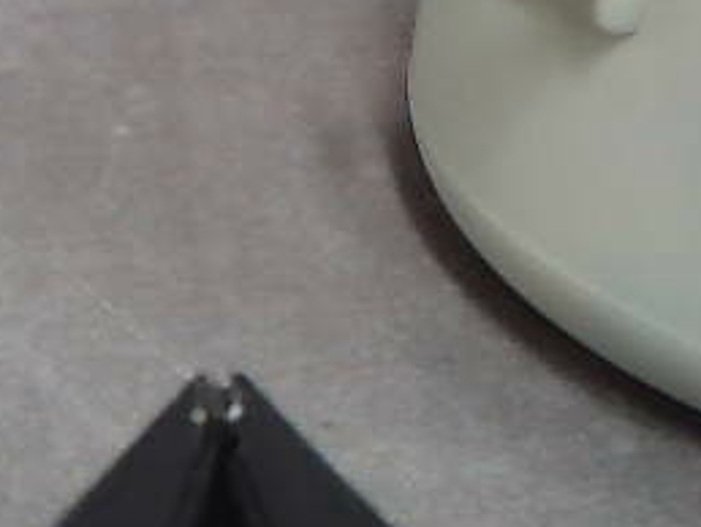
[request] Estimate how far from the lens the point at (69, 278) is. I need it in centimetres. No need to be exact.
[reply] ~33 cm
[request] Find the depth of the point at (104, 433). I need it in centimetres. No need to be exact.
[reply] ~28 cm
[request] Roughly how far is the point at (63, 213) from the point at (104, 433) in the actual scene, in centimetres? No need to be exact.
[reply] ~9 cm
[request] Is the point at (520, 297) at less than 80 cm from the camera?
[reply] yes
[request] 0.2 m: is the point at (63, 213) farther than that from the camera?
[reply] yes
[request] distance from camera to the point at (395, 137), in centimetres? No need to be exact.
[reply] ~39 cm
